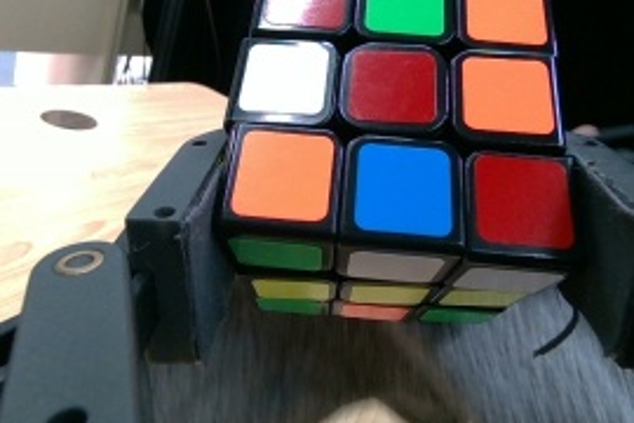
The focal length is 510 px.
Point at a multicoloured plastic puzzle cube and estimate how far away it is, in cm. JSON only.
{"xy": [395, 215], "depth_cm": 8.9}
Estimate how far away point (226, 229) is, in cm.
8.8
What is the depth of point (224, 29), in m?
1.581
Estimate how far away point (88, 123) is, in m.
0.485
